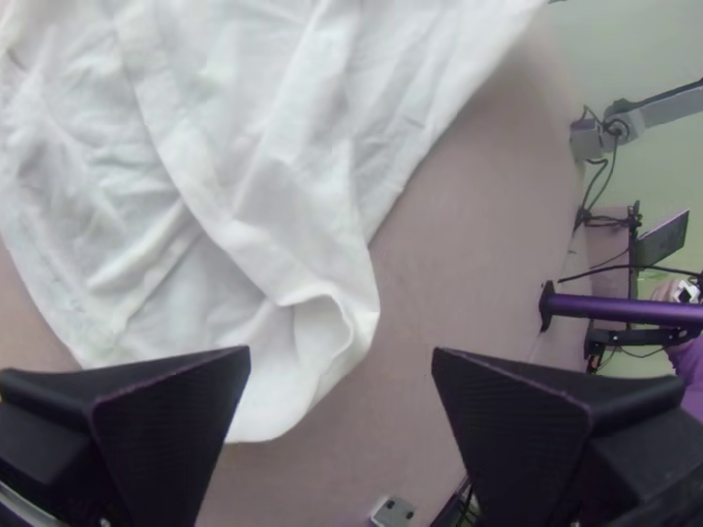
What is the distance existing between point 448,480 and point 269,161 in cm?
31.2

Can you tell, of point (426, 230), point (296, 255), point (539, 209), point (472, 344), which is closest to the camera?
point (296, 255)

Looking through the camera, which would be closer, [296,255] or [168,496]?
[168,496]

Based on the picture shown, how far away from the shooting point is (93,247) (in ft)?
0.359

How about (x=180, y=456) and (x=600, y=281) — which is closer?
(x=180, y=456)

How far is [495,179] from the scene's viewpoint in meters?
0.291

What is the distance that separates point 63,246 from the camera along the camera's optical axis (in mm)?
101

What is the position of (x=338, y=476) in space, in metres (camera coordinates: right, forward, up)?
(-0.007, 0.187, -0.138)

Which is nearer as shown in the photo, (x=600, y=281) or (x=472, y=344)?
(x=472, y=344)

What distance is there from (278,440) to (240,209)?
0.403 ft

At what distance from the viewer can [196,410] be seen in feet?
0.230

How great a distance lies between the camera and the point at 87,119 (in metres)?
0.103

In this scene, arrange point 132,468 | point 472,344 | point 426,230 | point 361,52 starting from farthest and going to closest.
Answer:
point 472,344 > point 426,230 > point 361,52 > point 132,468

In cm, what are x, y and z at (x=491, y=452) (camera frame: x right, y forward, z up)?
(3.6, 7.1, -4.8)

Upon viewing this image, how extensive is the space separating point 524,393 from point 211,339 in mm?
130

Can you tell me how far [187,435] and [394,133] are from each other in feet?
0.671

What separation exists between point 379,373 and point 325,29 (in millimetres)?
217

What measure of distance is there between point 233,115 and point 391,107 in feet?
0.344

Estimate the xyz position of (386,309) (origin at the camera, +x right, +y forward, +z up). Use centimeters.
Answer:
(2.1, 20.7, -2.9)

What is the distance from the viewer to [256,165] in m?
0.150

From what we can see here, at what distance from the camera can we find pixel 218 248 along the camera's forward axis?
0.144 metres

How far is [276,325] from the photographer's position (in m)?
0.160

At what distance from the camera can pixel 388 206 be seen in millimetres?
207
